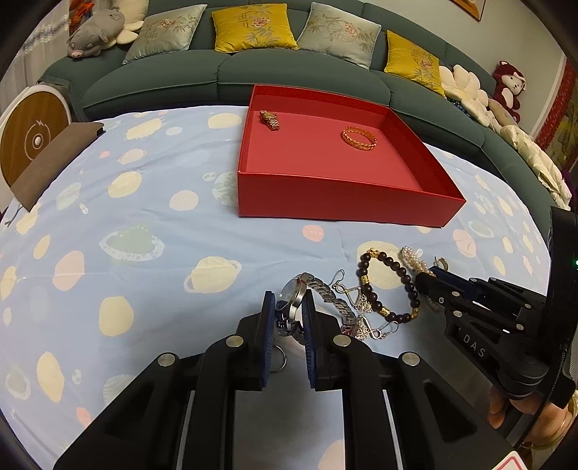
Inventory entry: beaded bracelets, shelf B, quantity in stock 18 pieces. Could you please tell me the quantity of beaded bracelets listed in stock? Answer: 18 pieces
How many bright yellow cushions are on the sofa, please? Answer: There are two bright yellow cushions on the sofa.
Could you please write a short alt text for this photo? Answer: A black gripper reaches over a table with jewellery and an open box, with a sofa behind it.
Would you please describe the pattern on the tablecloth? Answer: It has scattered rounded spots in cream, yellow and pale pink on a light blue-grey background.
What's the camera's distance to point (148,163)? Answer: ~22.1 centimetres
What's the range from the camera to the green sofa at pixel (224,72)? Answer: ~63.6 centimetres
